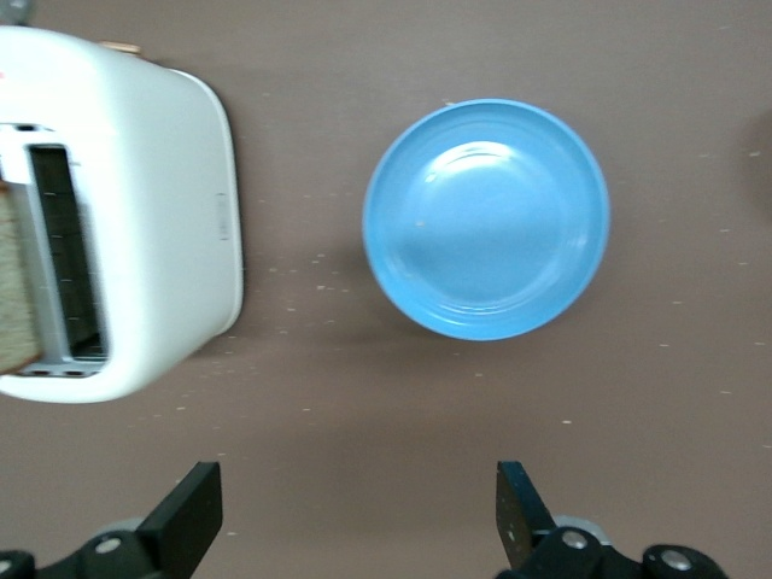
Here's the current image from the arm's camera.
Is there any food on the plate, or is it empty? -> It's empty
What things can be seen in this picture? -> Toaster, bread slice, plate, tabletop, gripper fingers
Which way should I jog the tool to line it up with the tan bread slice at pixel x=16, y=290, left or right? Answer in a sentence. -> Relative to my fingers, the tan bread slice at pixel x=16, y=290 is on my left.
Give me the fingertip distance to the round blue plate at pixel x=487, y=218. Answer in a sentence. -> The distance separating the round blue plate at pixel x=487, y=218 from the fingertips is 28.3 centimeters.
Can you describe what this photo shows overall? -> A white toaster with a slice of bread in it sits at the left on a brownish-grey surface dotted with small pale specks. A shiny blue plate lies to its right. Two black gripper fingers reach in from the bottom edge.
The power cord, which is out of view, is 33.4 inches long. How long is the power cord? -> 33.4 inches
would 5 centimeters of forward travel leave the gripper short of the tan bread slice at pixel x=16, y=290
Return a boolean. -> True
